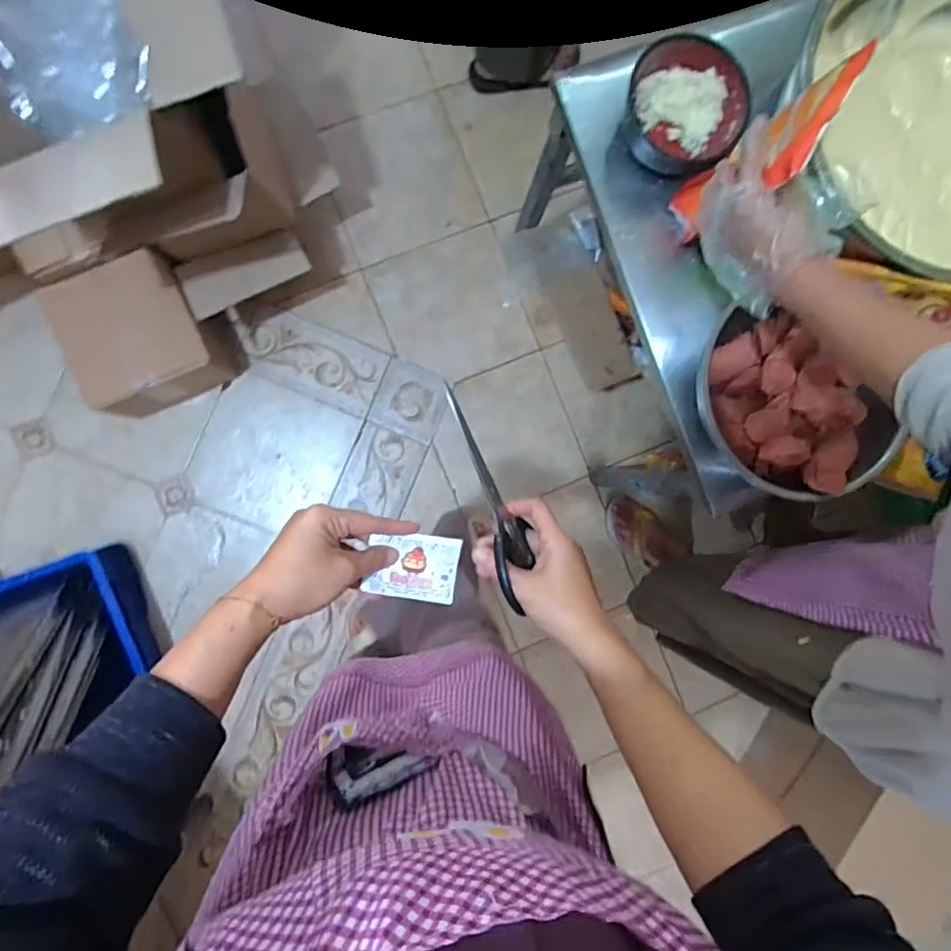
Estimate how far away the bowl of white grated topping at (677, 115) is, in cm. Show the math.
Endpoints: (685, 33), (685, 179)
Physical size ≈ 17.9 cm
Size in pixels = 179 − 33 = 146 px
Focal length ≈ 570 px
Distance = focal length × physical size ÷ size in pixels = 570 × 17.9 ÷ 146 = 69.9 cm
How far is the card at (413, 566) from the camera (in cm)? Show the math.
Endpoints: (368, 545), (460, 559)
Physical size ≈ 7.6 cm
Size in pixels = √((460 − 368)² + (559 − 545)²) = 93 px
Distance = focal length × physical size ÷ size in pixels = 570 × 7.6 ÷ 93 = 46.6 cm
